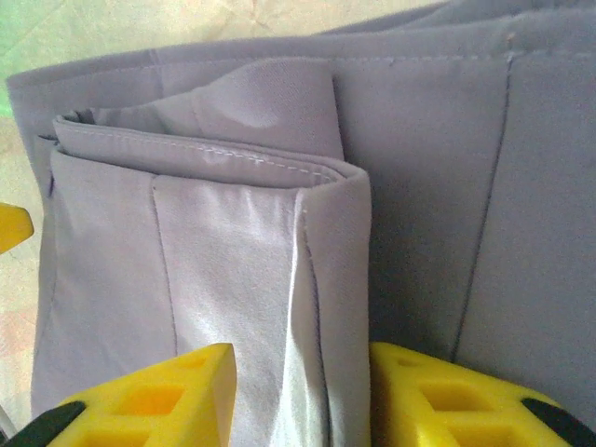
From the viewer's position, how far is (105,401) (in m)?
0.064

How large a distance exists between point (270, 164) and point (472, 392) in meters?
0.067

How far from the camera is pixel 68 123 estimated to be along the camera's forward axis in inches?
5.83

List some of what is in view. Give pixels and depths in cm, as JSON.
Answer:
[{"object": "skirt", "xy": [234, 262], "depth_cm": 10.8}]

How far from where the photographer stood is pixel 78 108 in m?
0.162

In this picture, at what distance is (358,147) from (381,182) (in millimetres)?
11

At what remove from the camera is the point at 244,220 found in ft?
0.329

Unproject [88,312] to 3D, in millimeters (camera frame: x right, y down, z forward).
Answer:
(-100, 43, 177)

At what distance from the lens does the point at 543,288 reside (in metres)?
0.075

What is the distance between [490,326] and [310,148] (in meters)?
0.060

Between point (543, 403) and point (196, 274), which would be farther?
point (196, 274)

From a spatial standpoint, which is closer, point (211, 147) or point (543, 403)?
point (543, 403)

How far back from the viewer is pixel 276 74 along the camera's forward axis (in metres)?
0.097

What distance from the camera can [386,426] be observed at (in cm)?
7.2

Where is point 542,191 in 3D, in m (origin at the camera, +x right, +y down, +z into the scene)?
(0.050, -0.007, 0.073)

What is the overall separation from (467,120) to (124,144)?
0.358ft

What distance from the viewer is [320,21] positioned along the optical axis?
0.105 m

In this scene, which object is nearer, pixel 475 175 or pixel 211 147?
pixel 475 175
